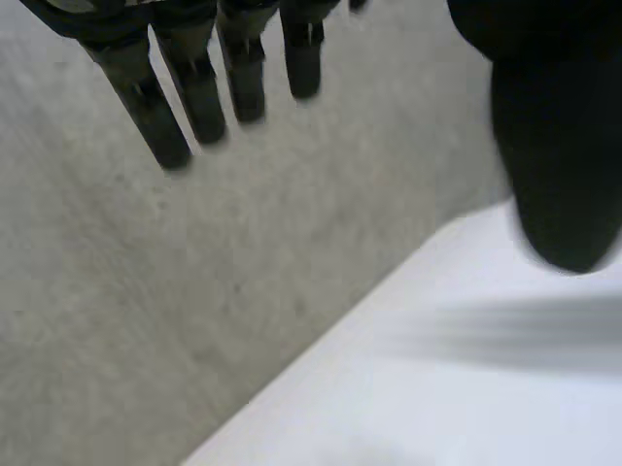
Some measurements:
Relative to the camera, the spot at <501, 426> sits at a depth of 28.3 cm.
Relative to the camera, the spot at <392, 373> sits at a depth of 44.1 cm.
Relative to the camera, the spot at <57, 237> sits at a depth of 56.1 cm.
Relative to the camera, the spot at <470, 256> sits at a depth of 62.0 cm.
Relative to the camera, the spot at <328, 186> sits at a depth of 79.2 cm.
Relative to the camera, the spot at <25, 80> sits at a depth of 58.2 cm.
From the lens, the spot at <434, 319> is about 49.9 cm away.
